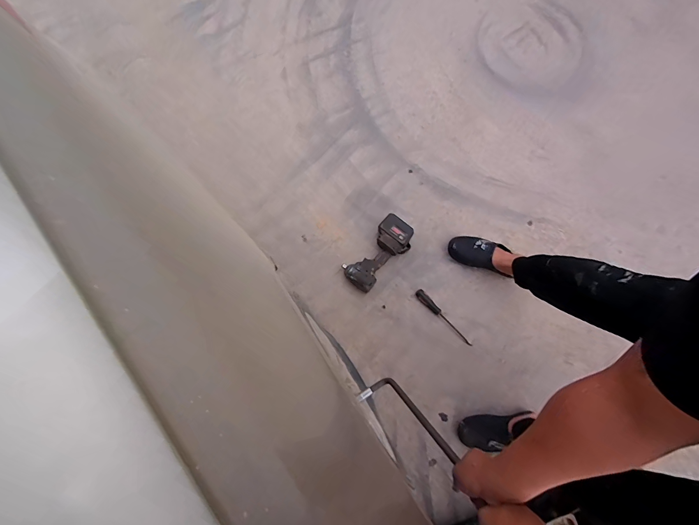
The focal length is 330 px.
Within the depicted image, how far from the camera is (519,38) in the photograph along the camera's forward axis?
1310mm

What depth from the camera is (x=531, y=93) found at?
1.289 m

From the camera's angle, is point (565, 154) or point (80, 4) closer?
point (565, 154)

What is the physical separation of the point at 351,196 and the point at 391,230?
20.9 centimetres

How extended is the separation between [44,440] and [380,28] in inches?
67.87

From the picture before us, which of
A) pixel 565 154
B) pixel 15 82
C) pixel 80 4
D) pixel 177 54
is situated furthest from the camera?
pixel 80 4

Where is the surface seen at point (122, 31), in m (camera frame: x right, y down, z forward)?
(-0.990, -1.010, 1.442)

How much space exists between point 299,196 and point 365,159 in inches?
11.38

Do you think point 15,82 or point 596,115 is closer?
point 15,82

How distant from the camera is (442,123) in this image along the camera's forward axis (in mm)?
1287

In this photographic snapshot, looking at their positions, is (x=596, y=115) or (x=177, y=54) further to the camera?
(x=177, y=54)

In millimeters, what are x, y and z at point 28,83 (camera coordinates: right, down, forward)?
(-385, -214, 396)

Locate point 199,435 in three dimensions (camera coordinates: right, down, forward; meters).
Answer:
(-0.095, 0.110, 0.210)

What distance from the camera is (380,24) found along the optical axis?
4.780 ft

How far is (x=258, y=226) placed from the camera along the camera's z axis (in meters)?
1.187

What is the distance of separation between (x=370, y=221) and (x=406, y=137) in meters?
0.391

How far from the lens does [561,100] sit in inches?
50.34

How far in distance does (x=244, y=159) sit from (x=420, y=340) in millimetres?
928

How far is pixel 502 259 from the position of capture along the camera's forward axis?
42.34 inches

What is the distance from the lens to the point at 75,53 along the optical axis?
124.0cm

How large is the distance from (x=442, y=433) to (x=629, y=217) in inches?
38.69

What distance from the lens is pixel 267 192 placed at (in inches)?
47.80

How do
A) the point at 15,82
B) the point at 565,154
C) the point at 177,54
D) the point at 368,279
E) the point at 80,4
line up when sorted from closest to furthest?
the point at 15,82 < the point at 368,279 < the point at 565,154 < the point at 177,54 < the point at 80,4
